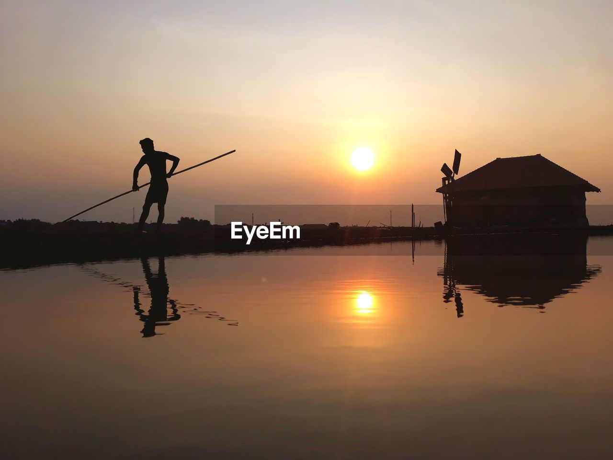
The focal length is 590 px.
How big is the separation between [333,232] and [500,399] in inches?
1442

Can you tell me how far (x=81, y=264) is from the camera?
15.8m

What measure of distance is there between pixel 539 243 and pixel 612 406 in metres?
27.7

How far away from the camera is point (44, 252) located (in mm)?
18109

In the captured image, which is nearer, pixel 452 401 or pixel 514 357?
pixel 452 401

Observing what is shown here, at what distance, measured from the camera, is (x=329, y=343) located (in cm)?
584

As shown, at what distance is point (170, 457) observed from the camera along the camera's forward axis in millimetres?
3074

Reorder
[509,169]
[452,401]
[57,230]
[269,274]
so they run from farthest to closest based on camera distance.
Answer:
1. [509,169]
2. [57,230]
3. [269,274]
4. [452,401]

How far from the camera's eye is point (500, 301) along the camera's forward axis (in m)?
8.77

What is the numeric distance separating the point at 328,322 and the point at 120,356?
2634 millimetres

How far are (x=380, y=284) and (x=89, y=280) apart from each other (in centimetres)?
569

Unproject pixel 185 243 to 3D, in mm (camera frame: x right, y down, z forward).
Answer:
(-4791, 522, 23547)

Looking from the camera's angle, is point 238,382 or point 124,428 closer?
point 124,428

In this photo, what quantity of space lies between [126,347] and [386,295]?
505cm

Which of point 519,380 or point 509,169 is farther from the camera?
point 509,169

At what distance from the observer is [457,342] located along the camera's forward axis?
19.0ft

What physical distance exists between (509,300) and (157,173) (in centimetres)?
1080

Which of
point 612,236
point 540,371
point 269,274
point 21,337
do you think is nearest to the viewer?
point 540,371

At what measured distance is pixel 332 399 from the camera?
4008 mm

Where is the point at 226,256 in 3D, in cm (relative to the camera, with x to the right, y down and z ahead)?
(-267, 87, 1981)

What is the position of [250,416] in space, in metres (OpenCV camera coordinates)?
(-0.34, 1.15, 3.67)

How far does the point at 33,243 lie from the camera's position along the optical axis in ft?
59.5

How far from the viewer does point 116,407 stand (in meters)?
3.86
